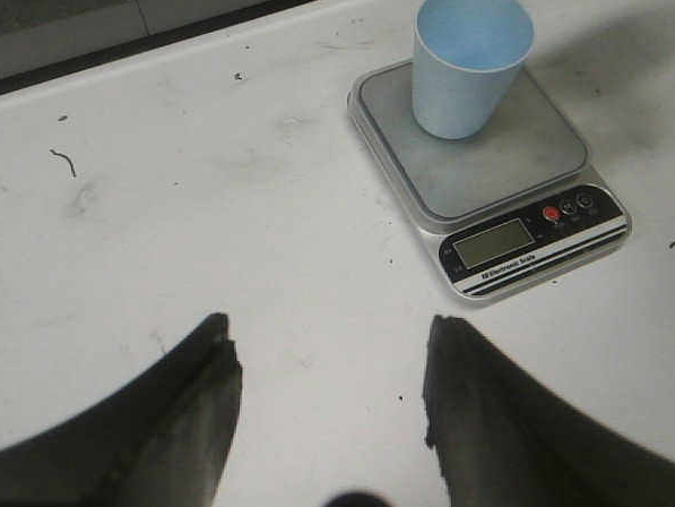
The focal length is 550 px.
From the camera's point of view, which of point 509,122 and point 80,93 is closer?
point 509,122

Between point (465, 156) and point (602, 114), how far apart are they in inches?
6.05

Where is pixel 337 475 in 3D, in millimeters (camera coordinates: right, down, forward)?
(0, 133, 340)

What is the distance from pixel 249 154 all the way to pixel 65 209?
143 millimetres

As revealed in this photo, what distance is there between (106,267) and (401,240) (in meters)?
0.213

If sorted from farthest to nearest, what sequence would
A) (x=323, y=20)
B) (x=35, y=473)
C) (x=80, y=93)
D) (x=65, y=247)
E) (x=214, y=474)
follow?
(x=323, y=20)
(x=80, y=93)
(x=65, y=247)
(x=214, y=474)
(x=35, y=473)

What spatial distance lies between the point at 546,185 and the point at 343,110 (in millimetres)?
176

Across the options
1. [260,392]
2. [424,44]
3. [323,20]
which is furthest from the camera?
[323,20]

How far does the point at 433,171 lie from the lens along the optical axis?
395 mm

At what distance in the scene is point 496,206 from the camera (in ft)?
1.265

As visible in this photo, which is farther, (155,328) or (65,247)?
(65,247)

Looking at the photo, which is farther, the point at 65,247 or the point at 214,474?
the point at 65,247

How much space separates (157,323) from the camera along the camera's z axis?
1.247 ft

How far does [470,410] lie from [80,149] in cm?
42.5

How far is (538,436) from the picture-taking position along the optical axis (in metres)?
0.077

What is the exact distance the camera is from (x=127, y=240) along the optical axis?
407 mm

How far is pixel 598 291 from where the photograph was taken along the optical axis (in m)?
0.395

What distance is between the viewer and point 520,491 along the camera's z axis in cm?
8.0

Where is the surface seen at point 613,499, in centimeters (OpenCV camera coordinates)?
(3.0, 2.7, 6.3)

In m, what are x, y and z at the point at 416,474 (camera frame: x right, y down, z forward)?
(0.047, 0.132, 0.341)

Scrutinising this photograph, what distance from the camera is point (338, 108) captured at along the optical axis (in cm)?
46.5

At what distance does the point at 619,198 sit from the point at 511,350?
0.157 metres

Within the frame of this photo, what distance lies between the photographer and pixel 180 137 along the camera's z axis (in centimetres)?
44.8
